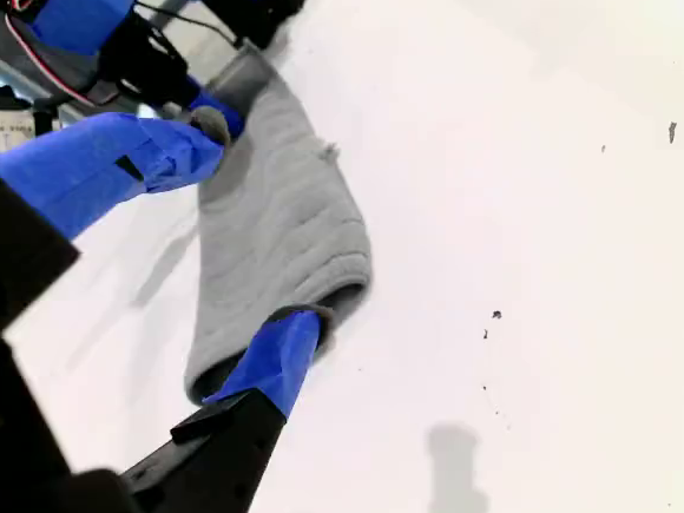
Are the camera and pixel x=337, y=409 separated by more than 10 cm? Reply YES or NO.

YES

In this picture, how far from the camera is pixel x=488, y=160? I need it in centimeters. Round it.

23 cm

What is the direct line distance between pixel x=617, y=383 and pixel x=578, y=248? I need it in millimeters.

51 mm

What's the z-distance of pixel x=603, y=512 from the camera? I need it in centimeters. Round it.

14 cm

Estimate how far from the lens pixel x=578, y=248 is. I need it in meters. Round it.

0.19 m

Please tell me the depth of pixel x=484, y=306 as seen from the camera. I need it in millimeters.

203 mm

